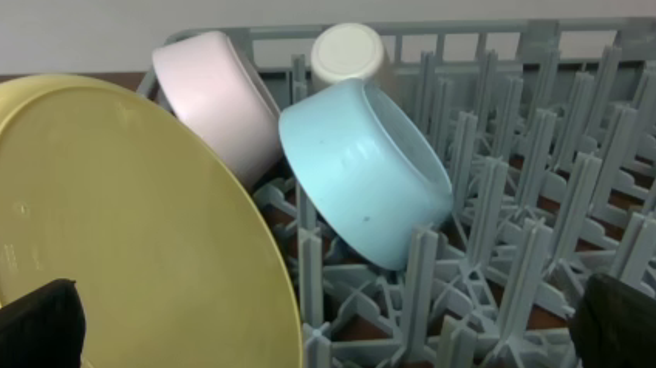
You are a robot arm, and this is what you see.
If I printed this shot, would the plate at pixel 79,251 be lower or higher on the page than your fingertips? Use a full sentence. The plate at pixel 79,251 is higher in the shot.
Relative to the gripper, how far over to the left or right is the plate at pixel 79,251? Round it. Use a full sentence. In the left-right direction, the plate at pixel 79,251 is displaced from the claw by 7 cm left.
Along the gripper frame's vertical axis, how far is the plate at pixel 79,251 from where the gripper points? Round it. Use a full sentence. In the gripper's own frame, the vertical correction needed to align with the plate at pixel 79,251 is 2 cm down.
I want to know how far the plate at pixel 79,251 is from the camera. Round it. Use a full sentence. The plate at pixel 79,251 is at a depth of 15 cm.
